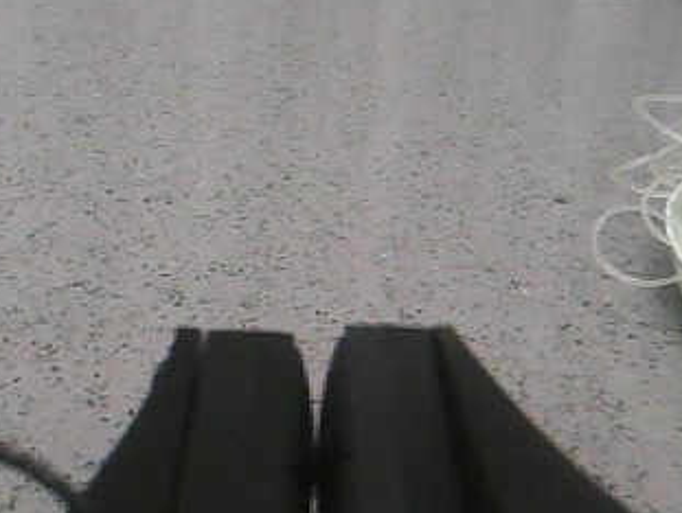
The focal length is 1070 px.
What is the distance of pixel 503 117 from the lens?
1.535 ft

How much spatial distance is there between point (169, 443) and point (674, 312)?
0.867 ft

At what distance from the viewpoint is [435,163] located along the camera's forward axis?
0.412 meters

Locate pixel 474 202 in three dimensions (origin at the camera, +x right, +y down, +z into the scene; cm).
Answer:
(4.8, -1.9, 38.4)

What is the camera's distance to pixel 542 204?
390mm

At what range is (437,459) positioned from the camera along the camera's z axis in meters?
0.096

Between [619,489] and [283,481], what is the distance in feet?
0.593

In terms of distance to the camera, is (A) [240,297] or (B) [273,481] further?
(A) [240,297]

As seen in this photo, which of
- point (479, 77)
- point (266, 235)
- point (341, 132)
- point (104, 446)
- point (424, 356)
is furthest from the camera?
point (479, 77)

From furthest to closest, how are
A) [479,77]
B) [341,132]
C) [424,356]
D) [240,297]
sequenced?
[479,77] → [341,132] → [240,297] → [424,356]

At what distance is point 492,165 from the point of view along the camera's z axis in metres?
0.416

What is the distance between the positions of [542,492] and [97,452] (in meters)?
0.177

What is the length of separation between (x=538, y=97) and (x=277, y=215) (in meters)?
0.189

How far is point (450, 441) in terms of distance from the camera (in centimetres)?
9.8

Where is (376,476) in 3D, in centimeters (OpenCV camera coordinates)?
(0.3, 1.8, 9.3)

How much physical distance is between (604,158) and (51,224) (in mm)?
223

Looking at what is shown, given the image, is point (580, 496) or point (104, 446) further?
point (104, 446)

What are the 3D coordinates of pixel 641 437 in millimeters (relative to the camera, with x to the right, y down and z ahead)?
(74, 44, 274)

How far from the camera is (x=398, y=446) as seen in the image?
0.097 meters

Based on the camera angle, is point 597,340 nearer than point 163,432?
No

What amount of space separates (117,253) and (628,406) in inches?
5.97

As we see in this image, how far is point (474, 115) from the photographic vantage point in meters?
0.467

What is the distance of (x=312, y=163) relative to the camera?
39.9 cm
